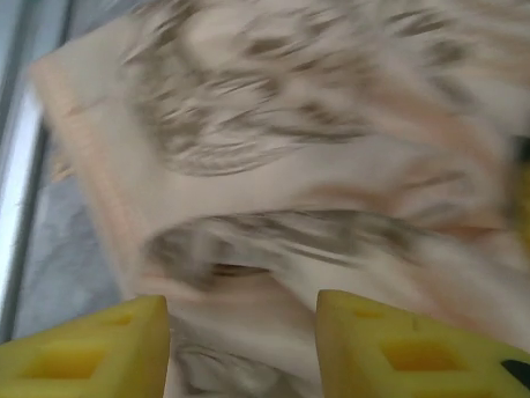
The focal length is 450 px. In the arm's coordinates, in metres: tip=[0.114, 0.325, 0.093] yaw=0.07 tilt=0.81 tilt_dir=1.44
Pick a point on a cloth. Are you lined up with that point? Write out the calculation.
Cloth: pixel (291, 129)
Where the gripper would land if lowered straight down: (212, 312)
Gap right in the image ≈ 0.032 m
Gap up in the image ≈ 0.066 m
Image right, in the arm's axes = (cos(yaw), sin(yaw)) = (cos(0.07), sin(0.07)) = (0.998, 0.070)
Image up, in the arm's axes = (-sin(yaw), cos(yaw)) = (-0.070, 0.998)
Move = gap right * image right + gap up * image up = 0.032 * (0.998, 0.070) + 0.066 * (-0.070, 0.998) = (0.027, 0.068) m
Goal = tip + move = (0.114, 0.325) + (0.027, 0.068) = (0.141, 0.393) m
Length of the move = sqrt(0.027^2 + 0.068^2) = 0.073 m
Lined up (within 0.02 m)? 0.073 >= 0.02, so no
